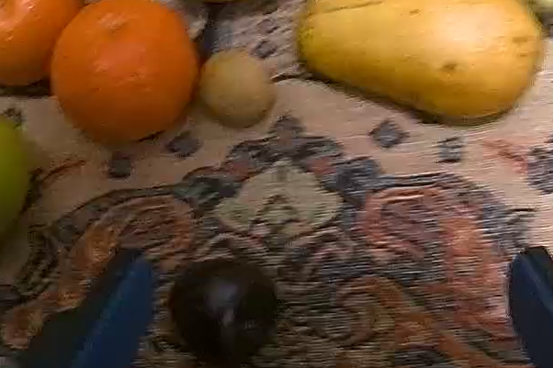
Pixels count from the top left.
Prompt: To be placed on the small dark plum, does the small tan fruit located at 237,87 have to go down or up in the frame?
Response: down

Prompt: For grasp planning: is the width of the small tan fruit located at 237,87 less than 1 cm? Yes or no?
Response: no

Prompt: Which horizontal direction does the mango take toward the small tan fruit located at 237,87 in this image, right or left?
Response: left

Prompt: Is the small dark plum to the left or right of the mango in the image?
Response: left

Prompt: To get the mango to the small dark plum, which way does it have to go in the frame: down or up?
Response: down

